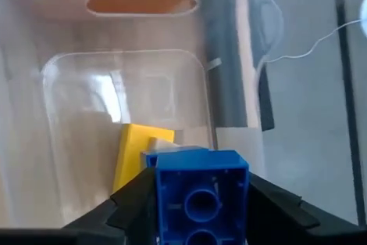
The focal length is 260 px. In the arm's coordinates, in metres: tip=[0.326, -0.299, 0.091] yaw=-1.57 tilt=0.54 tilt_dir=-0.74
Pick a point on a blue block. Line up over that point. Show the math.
Blue block: pixel (199, 203)
Spot straight below the gripper: (197, 177)
Offset right in the picture ≈ -0.008 m
Offset up in the picture ≈ -0.007 m
Picture right, in the arm's axes = (cos(yaw), sin(yaw)) = (cos(-1.57), sin(-1.57)) = (0.001, -1.000)
Picture up, in the arm's axes = (-sin(yaw), cos(yaw)) = (1.000, 0.001)
Move = offset right × picture right + offset up × picture up = -0.008 × (0.001, -1.000) + (-0.007) × (1.000, 0.001) = (-0.007, 0.008) m
Goal = tip + move = (0.326, -0.299) + (-0.007, 0.008) = (0.319, -0.291) m
Distance to move = √((-0.007)² + 0.008²) = 0.011 m
Lined up already (within 0.02 m)? 0.011 < 0.02, so yes
